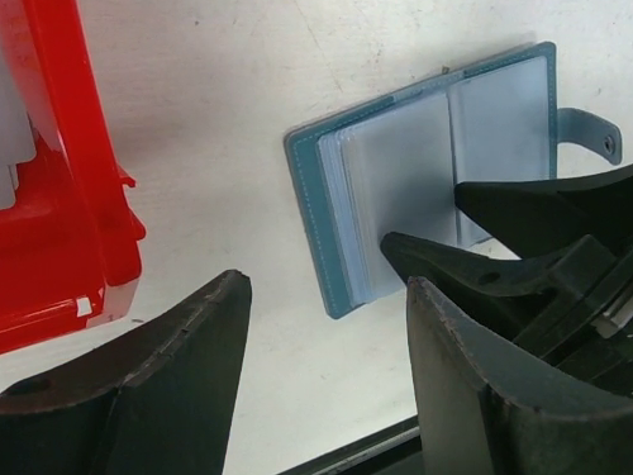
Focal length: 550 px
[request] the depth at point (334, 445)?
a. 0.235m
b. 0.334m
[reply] b
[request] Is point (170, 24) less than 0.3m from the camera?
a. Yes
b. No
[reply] a
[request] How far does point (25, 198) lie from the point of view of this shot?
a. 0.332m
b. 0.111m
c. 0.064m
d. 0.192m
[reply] d
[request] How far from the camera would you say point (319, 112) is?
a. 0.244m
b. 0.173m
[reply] a
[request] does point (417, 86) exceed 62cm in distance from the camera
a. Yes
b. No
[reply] b
